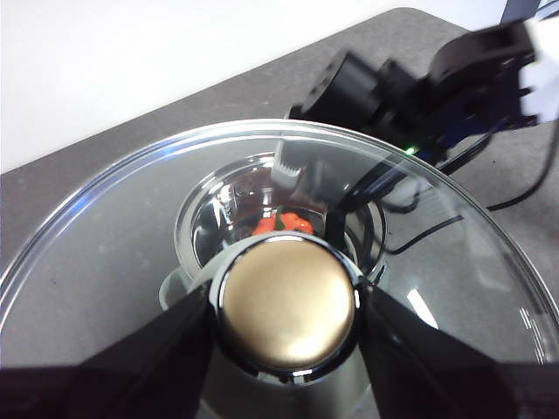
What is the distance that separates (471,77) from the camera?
0.282 metres

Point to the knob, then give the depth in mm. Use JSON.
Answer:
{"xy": [286, 301], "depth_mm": 108}

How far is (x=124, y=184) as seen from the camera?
185mm

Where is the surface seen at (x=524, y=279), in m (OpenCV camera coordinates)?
(0.102, 0.030, 0.170)

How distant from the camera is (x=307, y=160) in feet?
0.678

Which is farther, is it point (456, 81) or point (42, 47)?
point (42, 47)

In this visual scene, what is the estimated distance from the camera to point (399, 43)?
986 mm

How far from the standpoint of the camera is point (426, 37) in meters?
0.998

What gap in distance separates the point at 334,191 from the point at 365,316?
4.56 inches

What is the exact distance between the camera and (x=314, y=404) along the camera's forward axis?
0.117 meters

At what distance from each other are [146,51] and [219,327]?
77.0 cm

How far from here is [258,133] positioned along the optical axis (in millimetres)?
198

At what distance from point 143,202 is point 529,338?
0.185m

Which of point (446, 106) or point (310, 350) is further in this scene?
point (446, 106)

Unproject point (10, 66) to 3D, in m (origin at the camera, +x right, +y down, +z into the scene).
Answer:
(-0.432, -0.225, 0.623)

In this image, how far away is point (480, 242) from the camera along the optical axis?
18.5cm

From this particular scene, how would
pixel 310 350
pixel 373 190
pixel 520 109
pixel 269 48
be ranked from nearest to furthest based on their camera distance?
pixel 310 350
pixel 373 190
pixel 520 109
pixel 269 48

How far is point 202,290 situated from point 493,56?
0.260 m
